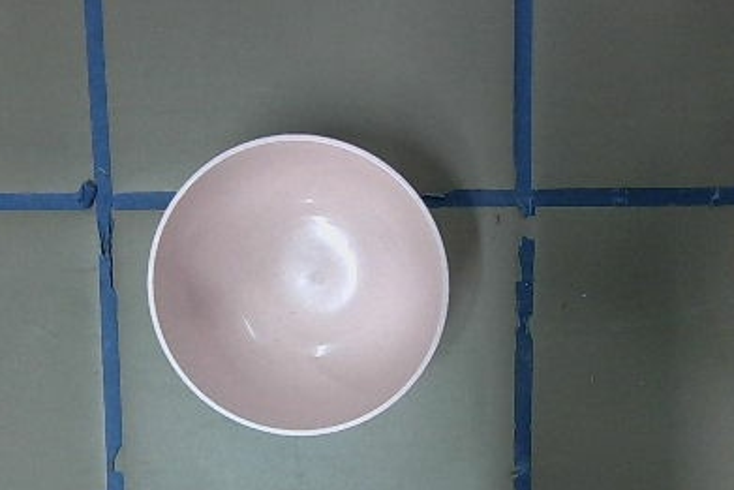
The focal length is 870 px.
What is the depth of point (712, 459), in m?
0.496
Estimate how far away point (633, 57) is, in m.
0.474
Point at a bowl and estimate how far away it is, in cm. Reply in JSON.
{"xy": [299, 284], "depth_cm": 49.0}
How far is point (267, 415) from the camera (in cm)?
44.6
